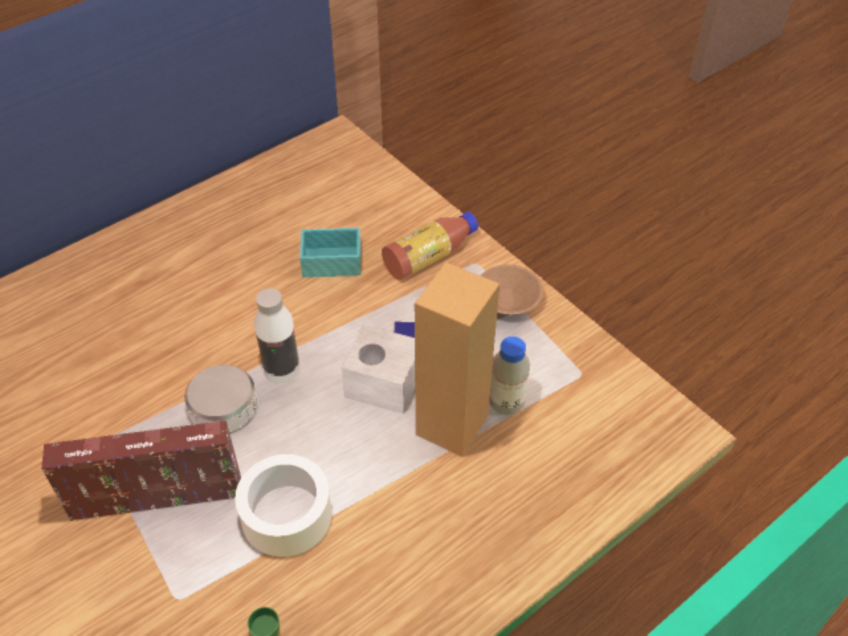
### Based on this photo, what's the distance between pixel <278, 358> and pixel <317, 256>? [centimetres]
19.1cm

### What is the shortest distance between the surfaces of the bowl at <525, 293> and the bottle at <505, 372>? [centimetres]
9.8cm

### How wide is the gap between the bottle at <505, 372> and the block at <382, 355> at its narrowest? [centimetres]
9.2cm

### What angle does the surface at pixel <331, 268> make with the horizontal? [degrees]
90 degrees

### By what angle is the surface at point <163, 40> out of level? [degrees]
90 degrees

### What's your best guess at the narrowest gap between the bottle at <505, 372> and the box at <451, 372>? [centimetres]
1.3cm

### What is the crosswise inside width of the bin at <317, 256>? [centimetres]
5.0cm

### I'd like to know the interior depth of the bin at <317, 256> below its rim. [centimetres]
3.4cm

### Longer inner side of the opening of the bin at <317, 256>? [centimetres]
7.4cm

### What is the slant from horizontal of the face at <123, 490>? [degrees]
90 degrees

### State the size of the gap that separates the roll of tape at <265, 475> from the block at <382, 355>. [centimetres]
12.4cm

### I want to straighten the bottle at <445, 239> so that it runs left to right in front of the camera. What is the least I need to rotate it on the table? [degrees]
37 degrees

